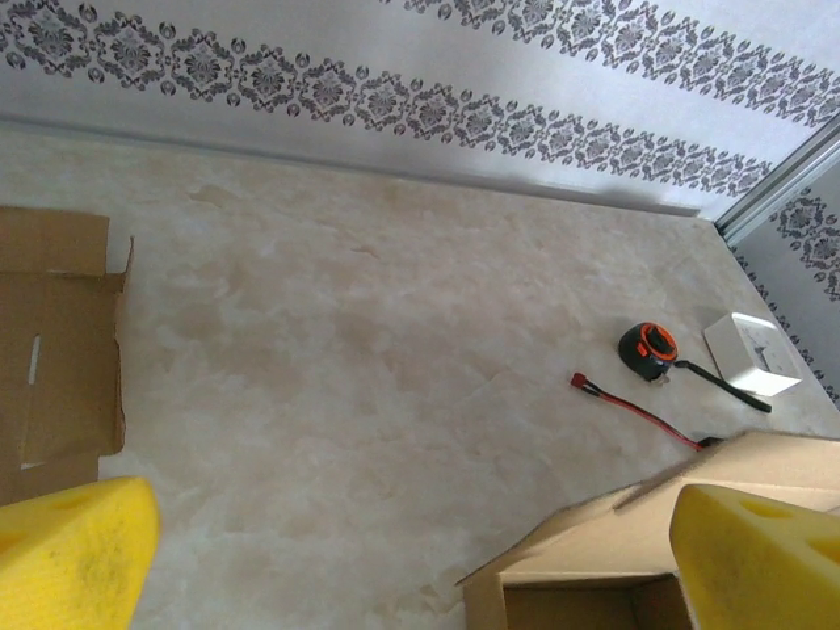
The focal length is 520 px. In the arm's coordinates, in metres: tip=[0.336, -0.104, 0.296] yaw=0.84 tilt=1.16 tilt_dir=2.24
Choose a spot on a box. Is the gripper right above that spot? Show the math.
Box: at (593, 570)
Where the gripper would land: below the picture
Gap right in the picture: about 0.209 m
Gap up in the picture: about 0.052 m
Picture right, in the arm's axes = (cos(yaw), sin(yaw)) = (cos(0.84), sin(0.84)) = (0.667, 0.745)
Picture up, in the arm's axes = (-sin(yaw), cos(yaw)) = (-0.745, 0.667)
Move = gap right * picture right + gap up * picture up = 0.209 * (0.667, 0.745) + 0.052 * (-0.745, 0.667) = (0.101, 0.190) m
New position = tip + move = (0.336, -0.104) + (0.101, 0.190) = (0.437, 0.086) m
Length of the move = sqrt(0.101^2 + 0.190^2) = 0.215 m
Lined up (within 0.02 m)? 0.215 >= 0.02, so no
